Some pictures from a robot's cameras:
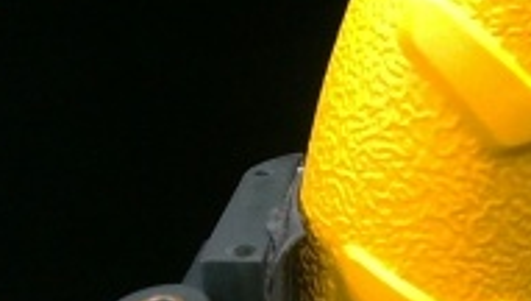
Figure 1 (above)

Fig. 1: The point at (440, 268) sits seven centimetres from the camera.
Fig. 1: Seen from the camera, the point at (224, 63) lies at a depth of one hundred twenty-two centimetres.
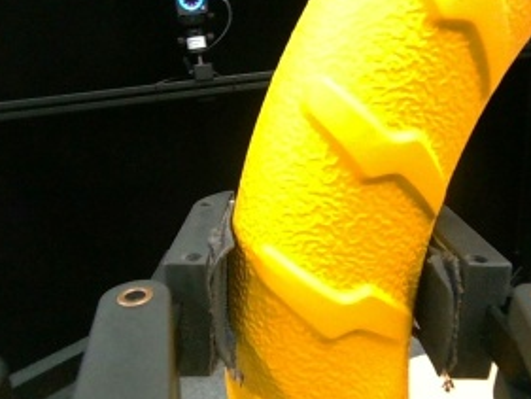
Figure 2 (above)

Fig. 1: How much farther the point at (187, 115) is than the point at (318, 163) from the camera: one hundred fourteen centimetres.
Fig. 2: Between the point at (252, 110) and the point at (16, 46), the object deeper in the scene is the point at (252, 110).
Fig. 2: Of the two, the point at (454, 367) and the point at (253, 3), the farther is the point at (253, 3).
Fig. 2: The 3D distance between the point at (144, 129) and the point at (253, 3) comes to forty-one centimetres.
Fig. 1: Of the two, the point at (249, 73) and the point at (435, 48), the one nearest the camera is the point at (435, 48).
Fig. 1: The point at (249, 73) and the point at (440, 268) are one hundred eighteen centimetres apart.
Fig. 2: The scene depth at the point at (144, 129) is one hundred two centimetres.
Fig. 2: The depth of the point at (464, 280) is seven centimetres.
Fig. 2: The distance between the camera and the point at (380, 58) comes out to seven centimetres.
